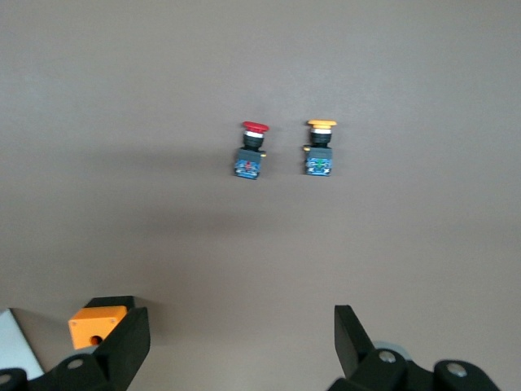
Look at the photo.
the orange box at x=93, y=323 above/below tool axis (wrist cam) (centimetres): 16.2 down
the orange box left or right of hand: left
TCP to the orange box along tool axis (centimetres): 28.3
